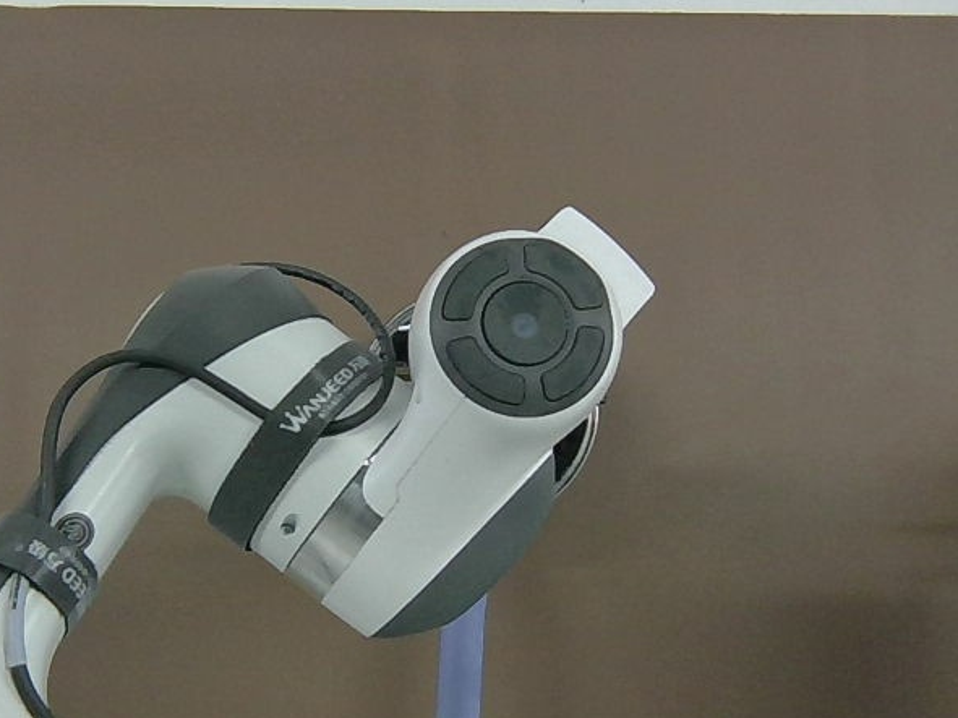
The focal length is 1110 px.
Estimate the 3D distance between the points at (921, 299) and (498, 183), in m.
0.355
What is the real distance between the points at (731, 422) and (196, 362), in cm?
55.4
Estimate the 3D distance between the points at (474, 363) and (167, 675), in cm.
53.9
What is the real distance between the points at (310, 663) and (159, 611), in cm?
12.4
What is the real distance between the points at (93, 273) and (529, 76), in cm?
39.3
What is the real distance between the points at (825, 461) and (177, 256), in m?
0.546
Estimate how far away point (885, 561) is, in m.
0.873
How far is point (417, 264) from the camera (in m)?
0.899
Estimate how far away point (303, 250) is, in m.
0.901
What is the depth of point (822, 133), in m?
0.923
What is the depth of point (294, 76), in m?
0.924
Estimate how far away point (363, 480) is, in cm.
44.0
